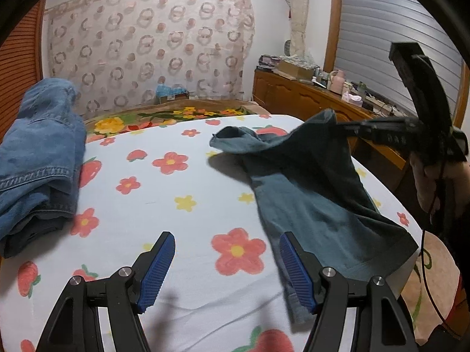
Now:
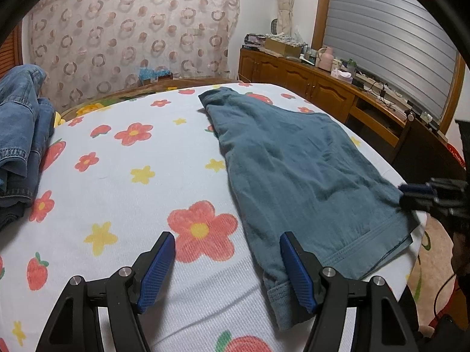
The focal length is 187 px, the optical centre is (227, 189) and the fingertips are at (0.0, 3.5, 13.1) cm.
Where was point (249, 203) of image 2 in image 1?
[276, 230]
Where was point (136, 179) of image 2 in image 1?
[180, 207]
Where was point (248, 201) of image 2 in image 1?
[276, 229]
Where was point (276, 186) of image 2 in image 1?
[296, 218]
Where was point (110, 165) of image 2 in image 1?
[152, 190]
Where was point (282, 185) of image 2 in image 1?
[301, 217]
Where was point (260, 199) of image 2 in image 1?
[286, 227]
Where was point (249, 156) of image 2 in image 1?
[276, 192]
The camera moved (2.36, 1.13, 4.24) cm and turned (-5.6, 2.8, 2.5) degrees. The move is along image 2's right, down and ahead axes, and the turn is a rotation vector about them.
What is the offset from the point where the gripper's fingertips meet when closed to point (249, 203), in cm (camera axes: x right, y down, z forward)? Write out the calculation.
In image 1: (276, 230)
Lens distortion: too large to triangulate
Estimated depth ≈ 14.1 cm
Right of the camera = (x - centre x) · depth / focal length = (249 - 227) · 14.1 / 187 = 1.7 cm
Down from the camera = (y - centre y) · depth / focal length = (203 - 189) · 14.1 / 187 = 1.1 cm
Offset = (right, down, depth) - fingertips = (1.7, 1.1, 14.1) - (0.0, 3.5, 13.1) = (1.7, -2.4, 1.0) cm
Between the fingers? no
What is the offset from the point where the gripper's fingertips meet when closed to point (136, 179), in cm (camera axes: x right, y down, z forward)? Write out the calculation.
In image 1: (180, 207)
Lens distortion: too large to triangulate
Estimated depth ≈ 16.2 cm
Right of the camera ≈ -8.6 cm
Down from the camera ≈ -1.0 cm
Offset = (right, down, depth) - fingertips = (-8.6, -1.0, 16.2) - (0.0, 3.5, 13.1) = (-8.6, -4.5, 3.1) cm
Between the fingers? no
